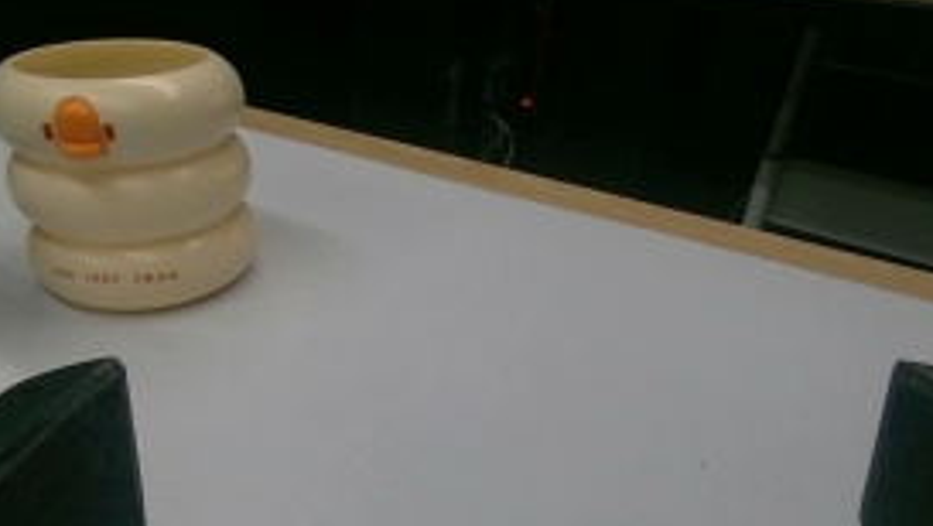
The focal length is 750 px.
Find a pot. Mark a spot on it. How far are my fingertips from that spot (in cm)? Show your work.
Where the fingertips would meet: at (498, 408), depth ≈ 11.2 cm
Pot: at (121, 169), depth ≈ 29.0 cm
Forward = object depth - fingertip depth = 29.0 - 11.2 = 17.8 cm
Right of the fingertips ≈ -13.4 cm
Down from the fingertips ≈ -8.3 cm
Straight-line distance = √(forward² + right² + down²) = √(17.8² + (-13.4)² + (-8.3)²) = 23.8 cm
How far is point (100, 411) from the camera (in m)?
0.08
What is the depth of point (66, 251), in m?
0.31
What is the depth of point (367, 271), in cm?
36.8
